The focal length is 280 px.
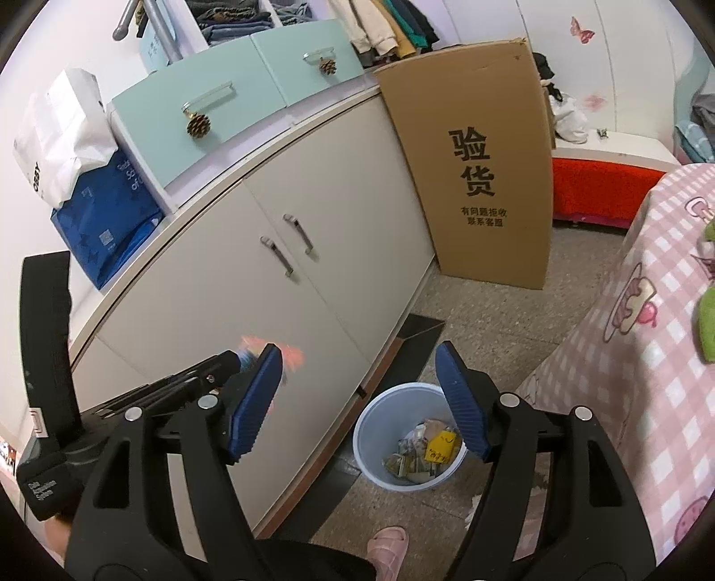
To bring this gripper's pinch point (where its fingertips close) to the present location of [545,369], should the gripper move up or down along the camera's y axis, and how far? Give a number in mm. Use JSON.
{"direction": "down", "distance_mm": 62}

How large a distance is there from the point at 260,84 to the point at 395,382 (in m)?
0.960

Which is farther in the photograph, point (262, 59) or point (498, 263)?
point (498, 263)

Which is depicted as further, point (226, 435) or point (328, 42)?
point (328, 42)

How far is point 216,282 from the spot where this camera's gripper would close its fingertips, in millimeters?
405

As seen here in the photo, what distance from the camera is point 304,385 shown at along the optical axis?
64.5 centimetres

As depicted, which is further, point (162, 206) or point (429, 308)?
point (429, 308)

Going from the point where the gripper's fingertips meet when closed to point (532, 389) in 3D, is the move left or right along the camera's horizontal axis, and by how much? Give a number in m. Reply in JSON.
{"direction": "right", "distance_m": 0.199}

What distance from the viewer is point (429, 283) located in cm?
111.8

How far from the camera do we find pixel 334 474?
2.276ft

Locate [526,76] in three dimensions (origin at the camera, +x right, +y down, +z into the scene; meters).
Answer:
(0.389, -0.463, 0.425)

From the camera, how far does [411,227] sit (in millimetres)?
935

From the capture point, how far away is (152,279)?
0.349 metres

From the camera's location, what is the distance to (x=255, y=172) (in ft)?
1.547

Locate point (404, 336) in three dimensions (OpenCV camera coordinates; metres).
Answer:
(0.167, 0.226, 0.990)

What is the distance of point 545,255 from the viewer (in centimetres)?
77.3

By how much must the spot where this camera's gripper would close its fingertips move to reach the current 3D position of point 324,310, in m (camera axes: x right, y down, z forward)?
(-0.086, 0.050, 0.538)

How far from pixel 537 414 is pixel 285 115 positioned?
747mm

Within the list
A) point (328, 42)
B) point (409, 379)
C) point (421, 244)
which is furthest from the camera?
point (421, 244)

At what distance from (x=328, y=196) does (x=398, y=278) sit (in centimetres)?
40.4

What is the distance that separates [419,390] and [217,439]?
22.67 inches

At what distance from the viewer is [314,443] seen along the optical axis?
2.304 feet

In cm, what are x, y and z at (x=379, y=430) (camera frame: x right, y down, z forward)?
(5.0, 38.5, 60.7)

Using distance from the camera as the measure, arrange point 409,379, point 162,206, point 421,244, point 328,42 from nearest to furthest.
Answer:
point 162,206 → point 328,42 → point 409,379 → point 421,244

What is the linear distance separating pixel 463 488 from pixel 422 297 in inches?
28.89

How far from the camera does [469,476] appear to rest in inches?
21.63

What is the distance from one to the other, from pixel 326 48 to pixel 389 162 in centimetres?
41.9
